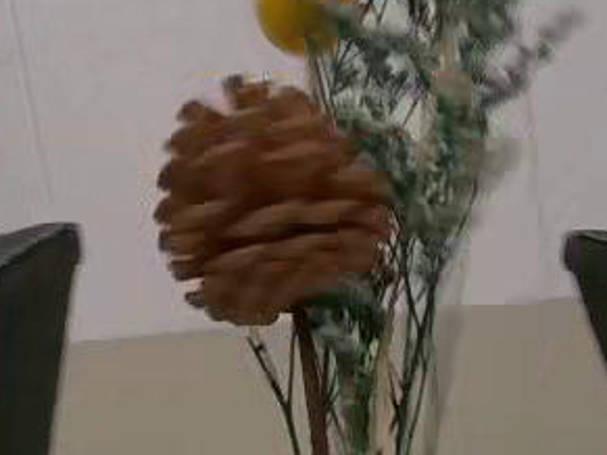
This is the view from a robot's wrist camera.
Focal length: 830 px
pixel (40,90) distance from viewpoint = 651 millimeters.
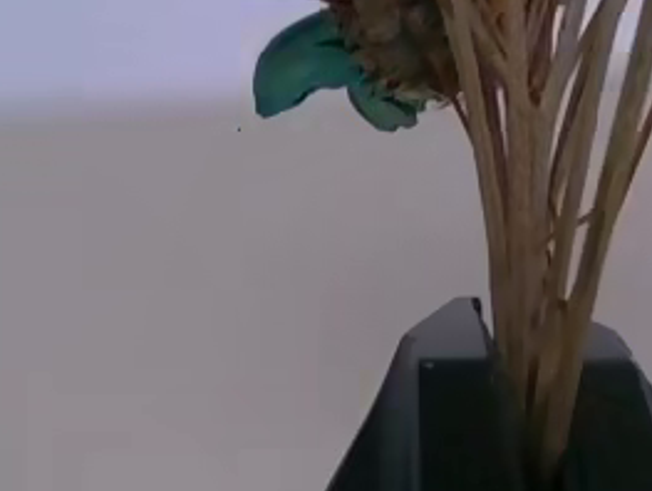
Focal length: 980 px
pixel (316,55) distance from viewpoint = 108 millimeters.
